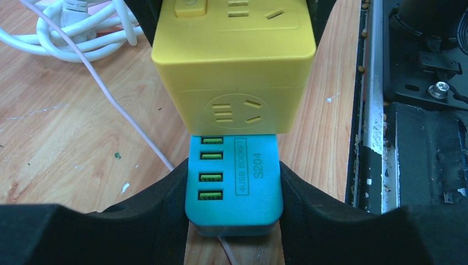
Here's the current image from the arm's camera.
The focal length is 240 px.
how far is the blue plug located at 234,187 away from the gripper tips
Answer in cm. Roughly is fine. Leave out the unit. 3
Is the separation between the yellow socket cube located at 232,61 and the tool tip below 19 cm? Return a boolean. true
